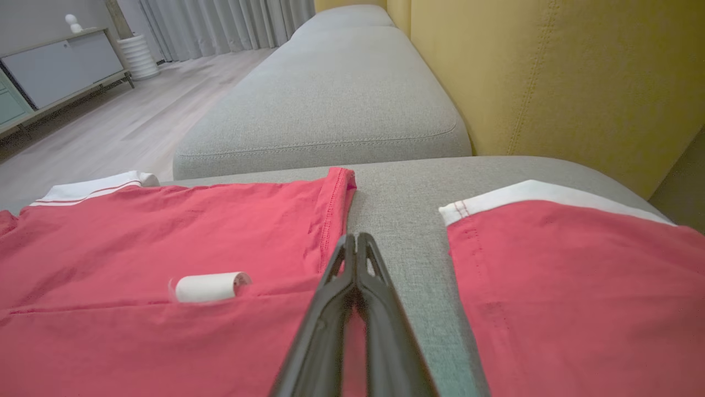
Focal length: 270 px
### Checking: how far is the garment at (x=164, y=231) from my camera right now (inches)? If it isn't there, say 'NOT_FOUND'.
9.1

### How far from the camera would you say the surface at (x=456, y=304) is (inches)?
6.5

